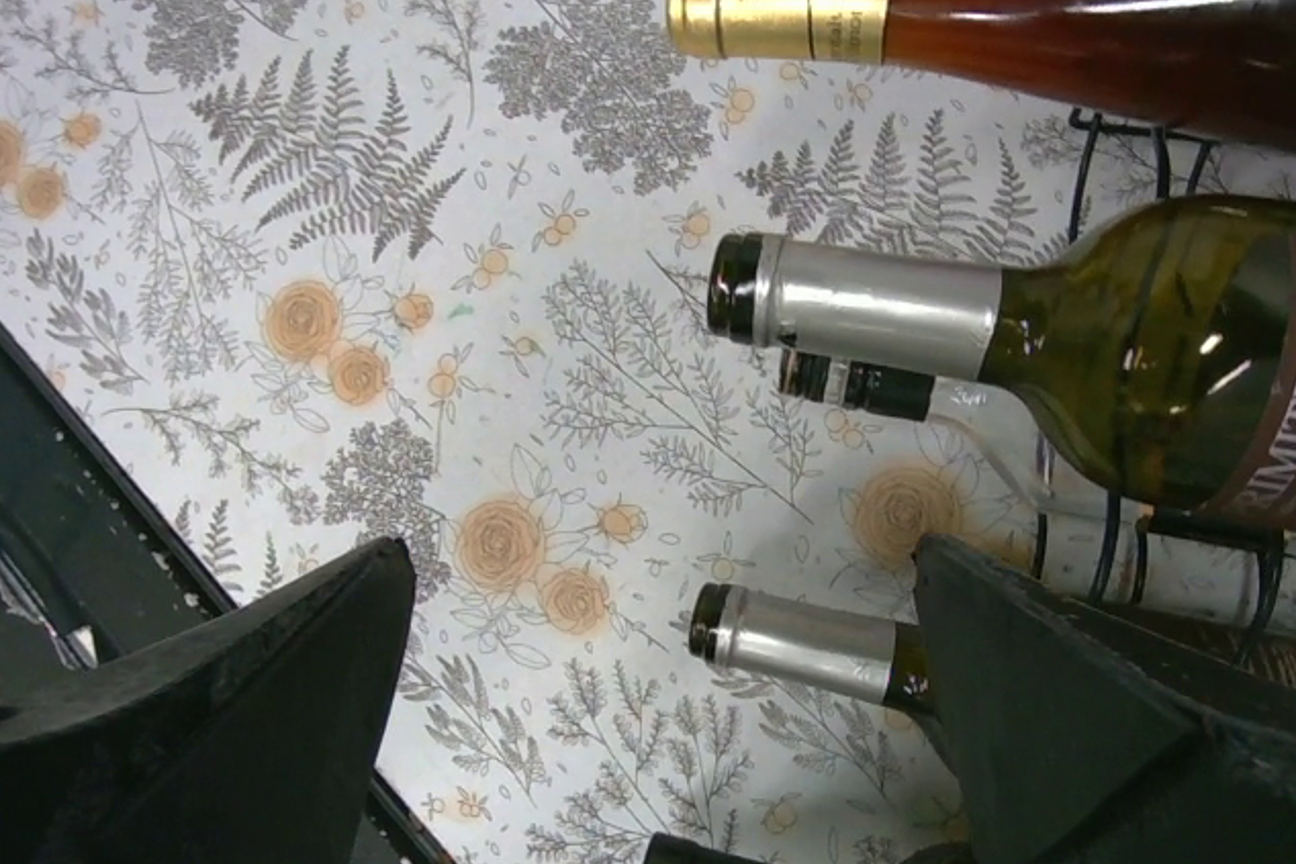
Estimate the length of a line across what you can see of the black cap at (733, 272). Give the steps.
True span ≈ 2.6 cm
Opposite edges: (727, 338), (737, 234)
Span in the image = √((737 - 727)² + (338 - 234)²) = 104 px
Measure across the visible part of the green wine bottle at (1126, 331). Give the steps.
True span ≈ 6.3 cm
Opposite edges: (1109, 486), (1140, 210)
Span in the image = √((1140 - 1109)² + (486 - 210)²) = 278 px
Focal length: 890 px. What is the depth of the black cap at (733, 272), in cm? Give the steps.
Distance = focal length · true span / span in the image = 890 · 2.6 / 104 = 22.2 cm
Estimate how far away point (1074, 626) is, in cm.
9.9
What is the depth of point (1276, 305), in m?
0.175
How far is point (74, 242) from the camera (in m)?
0.450
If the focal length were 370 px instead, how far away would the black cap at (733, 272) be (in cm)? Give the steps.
Distance = focal length · true span / span in the image = 370 · 2.6 / 104 = 9.2 cm
